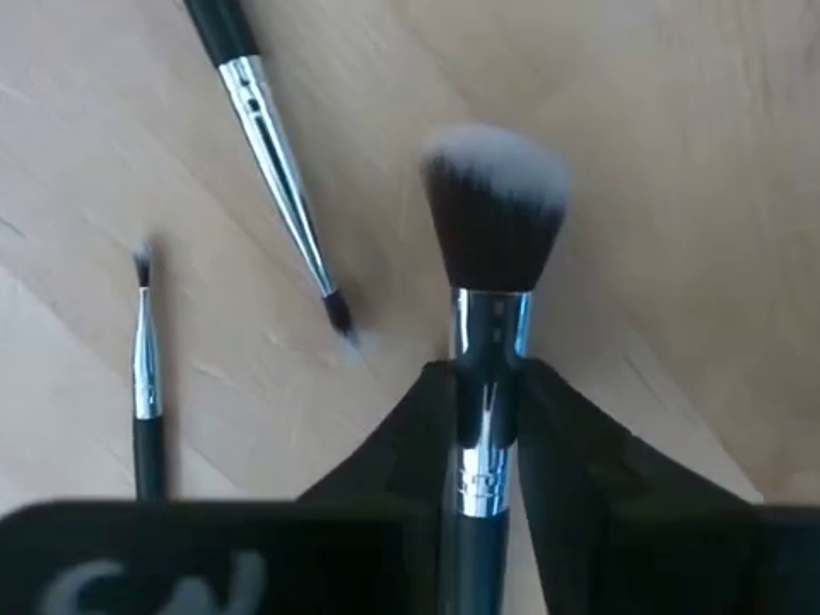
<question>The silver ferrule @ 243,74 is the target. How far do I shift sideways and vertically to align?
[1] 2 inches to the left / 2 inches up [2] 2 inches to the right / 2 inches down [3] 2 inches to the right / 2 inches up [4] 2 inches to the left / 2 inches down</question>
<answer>1</answer>
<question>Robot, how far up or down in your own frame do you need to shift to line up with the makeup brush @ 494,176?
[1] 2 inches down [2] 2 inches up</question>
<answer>2</answer>
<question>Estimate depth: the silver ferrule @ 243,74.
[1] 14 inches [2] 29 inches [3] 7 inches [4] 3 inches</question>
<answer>4</answer>
